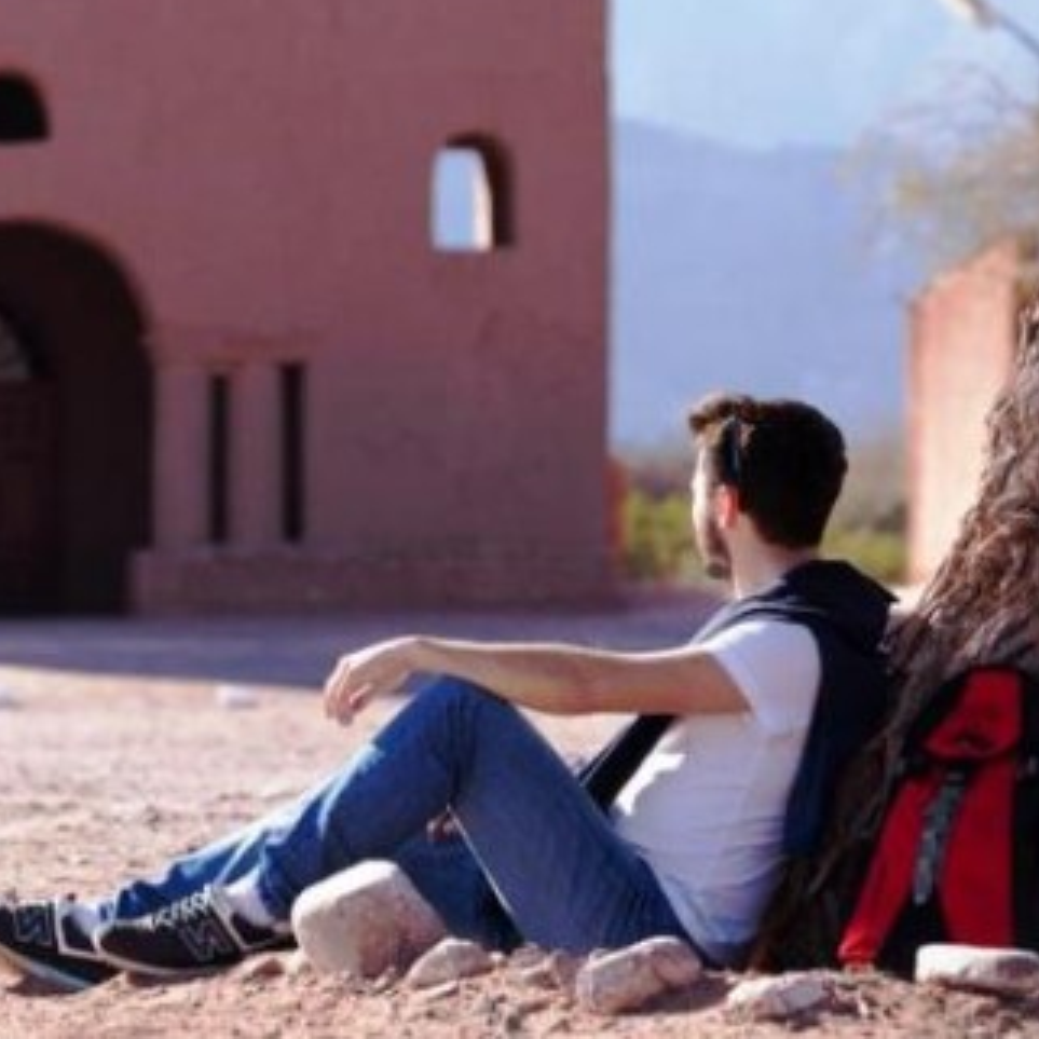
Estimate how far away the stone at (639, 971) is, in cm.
682.8
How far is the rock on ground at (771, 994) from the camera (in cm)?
663.3
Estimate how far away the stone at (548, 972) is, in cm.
707.4
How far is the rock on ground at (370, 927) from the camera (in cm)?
727.0
